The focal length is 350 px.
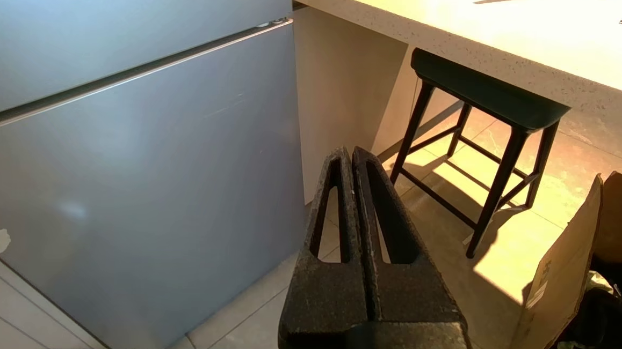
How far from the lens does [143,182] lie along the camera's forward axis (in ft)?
2.194

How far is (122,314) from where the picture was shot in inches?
31.79

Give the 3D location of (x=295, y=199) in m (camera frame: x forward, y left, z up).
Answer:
(1.076, 0.047, -0.077)

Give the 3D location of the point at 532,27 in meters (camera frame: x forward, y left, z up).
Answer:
(0.514, -0.345, 0.231)

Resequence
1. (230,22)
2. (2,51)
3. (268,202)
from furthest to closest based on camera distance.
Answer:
(268,202)
(230,22)
(2,51)

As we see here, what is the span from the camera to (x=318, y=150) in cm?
119.2

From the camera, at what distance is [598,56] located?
1.440ft

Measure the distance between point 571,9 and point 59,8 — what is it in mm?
787

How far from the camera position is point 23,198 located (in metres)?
0.536

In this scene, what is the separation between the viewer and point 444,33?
0.513 meters

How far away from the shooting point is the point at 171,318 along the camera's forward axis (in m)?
0.942

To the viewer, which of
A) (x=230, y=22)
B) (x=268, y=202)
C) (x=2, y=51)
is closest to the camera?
(x=2, y=51)

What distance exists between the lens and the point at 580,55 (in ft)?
1.453

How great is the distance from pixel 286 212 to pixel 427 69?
59.1 centimetres

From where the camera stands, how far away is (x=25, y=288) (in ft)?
2.306

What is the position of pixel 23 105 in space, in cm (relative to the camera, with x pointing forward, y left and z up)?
(48.6, 40.4, 9.7)

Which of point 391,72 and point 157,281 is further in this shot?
point 391,72

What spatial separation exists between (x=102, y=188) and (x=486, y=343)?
1.132m

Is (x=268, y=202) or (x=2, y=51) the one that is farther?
(x=268, y=202)

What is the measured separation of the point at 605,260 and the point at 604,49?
930mm

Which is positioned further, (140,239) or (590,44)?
(140,239)

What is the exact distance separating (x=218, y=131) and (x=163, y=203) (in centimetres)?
19.1

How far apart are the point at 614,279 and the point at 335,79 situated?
107.2 centimetres
